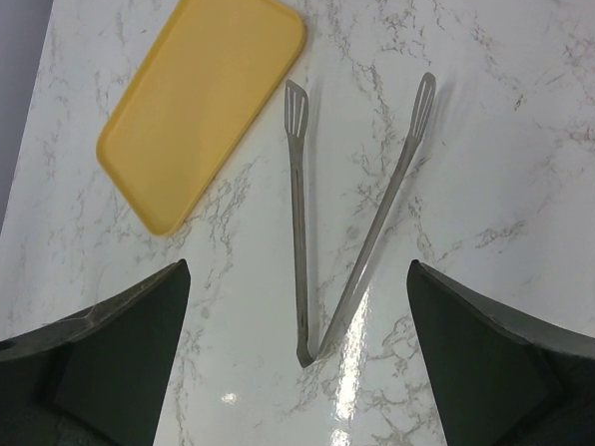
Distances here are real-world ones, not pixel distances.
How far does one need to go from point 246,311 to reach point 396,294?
161 mm

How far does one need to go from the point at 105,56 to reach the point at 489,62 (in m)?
0.56

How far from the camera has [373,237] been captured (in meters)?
0.34

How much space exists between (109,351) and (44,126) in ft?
2.40

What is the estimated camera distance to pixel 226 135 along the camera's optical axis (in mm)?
455

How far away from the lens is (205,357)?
0.43 m

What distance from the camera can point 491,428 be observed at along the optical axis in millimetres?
86

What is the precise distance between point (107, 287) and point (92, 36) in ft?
1.37

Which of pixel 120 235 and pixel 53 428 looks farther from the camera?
pixel 120 235

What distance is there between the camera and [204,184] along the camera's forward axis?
17.97 inches

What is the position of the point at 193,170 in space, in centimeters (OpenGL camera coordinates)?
(-12.6, 6.4, -47.4)

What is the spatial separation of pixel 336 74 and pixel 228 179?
0.541ft

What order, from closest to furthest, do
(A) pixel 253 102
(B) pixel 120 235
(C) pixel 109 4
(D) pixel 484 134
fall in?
(D) pixel 484 134, (A) pixel 253 102, (B) pixel 120 235, (C) pixel 109 4

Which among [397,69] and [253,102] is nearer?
[397,69]

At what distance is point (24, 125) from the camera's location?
2.499 feet

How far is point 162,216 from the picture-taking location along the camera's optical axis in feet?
1.61

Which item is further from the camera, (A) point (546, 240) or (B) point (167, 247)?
(B) point (167, 247)

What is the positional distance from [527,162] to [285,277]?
23.6 cm

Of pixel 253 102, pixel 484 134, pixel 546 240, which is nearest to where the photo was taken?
pixel 546 240

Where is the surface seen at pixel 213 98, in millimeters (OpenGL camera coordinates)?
(-102, 152, -473)

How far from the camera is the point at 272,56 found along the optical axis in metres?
0.43

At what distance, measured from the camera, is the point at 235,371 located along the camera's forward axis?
0.41 m

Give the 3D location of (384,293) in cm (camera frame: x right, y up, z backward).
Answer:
(7.6, -6.2, -34.0)
